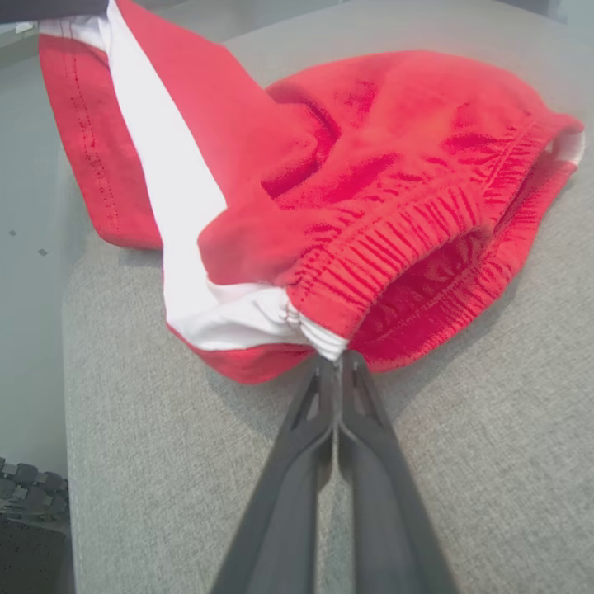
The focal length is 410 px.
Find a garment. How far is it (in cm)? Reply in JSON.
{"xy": [200, 155], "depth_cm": 15.7}
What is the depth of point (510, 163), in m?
0.178
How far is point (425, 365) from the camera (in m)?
0.164
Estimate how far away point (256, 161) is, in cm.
16.5
